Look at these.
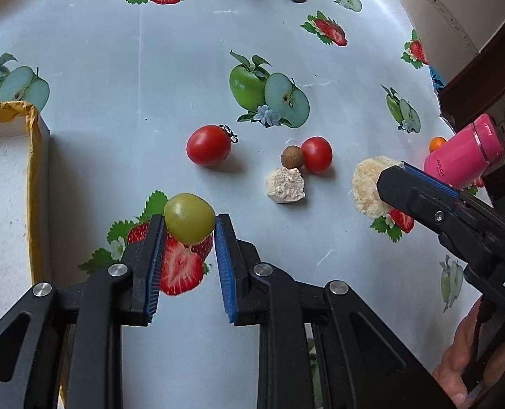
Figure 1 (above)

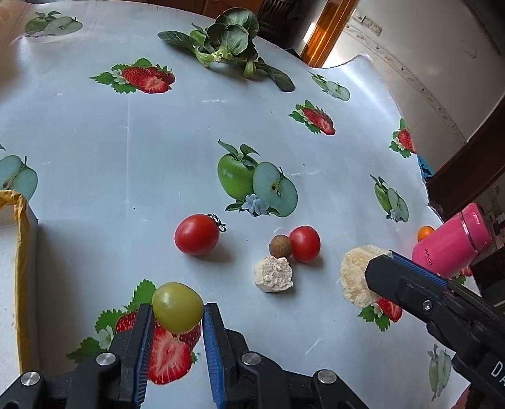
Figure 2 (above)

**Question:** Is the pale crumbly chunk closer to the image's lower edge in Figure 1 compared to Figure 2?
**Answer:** no

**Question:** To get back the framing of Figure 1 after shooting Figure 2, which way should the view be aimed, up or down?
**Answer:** down

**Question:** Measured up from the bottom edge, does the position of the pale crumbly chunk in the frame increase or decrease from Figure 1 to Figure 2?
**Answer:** decrease

